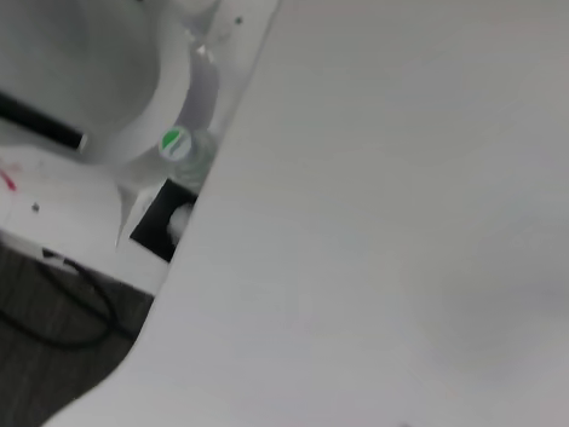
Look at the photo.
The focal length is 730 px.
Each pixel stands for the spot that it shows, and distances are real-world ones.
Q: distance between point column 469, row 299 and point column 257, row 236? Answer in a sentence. The estimated distance from point column 257, row 236 to point column 469, row 299 is 8.4 centimeters.
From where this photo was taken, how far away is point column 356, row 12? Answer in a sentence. Point column 356, row 12 has a depth from the camera of 28.9 centimeters.
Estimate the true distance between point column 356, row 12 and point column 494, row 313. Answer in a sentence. The straight-line distance between point column 356, row 12 and point column 494, row 313 is 12.8 centimeters.
